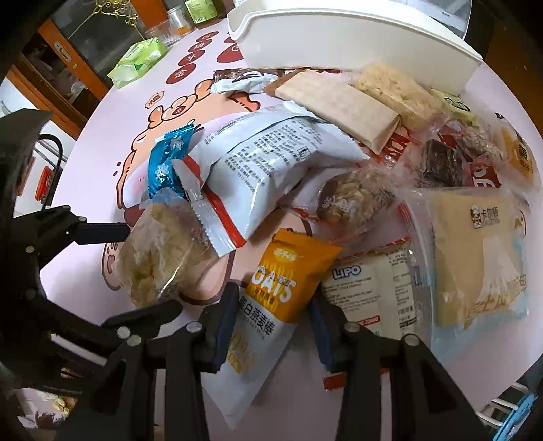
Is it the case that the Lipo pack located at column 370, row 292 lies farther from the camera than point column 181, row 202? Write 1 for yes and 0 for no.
0

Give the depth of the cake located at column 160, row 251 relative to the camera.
approx. 11.7 cm

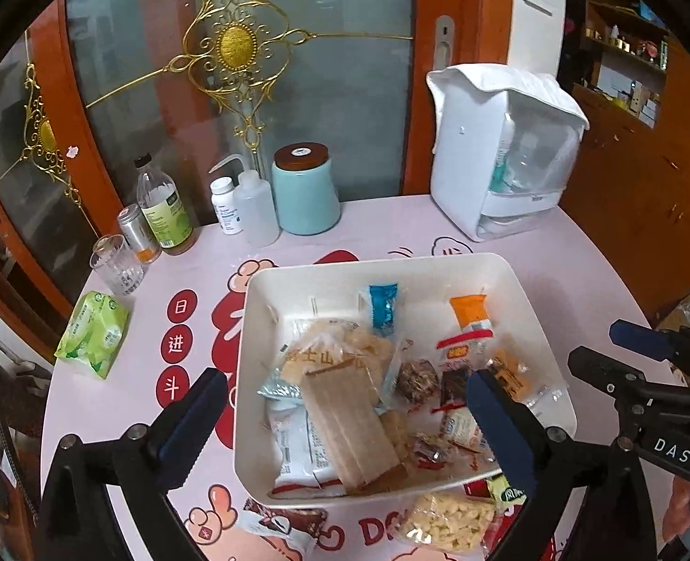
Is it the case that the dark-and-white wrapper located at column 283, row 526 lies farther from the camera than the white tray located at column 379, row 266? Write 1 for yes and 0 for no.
0

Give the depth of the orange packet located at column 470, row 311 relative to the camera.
approx. 34.8 cm

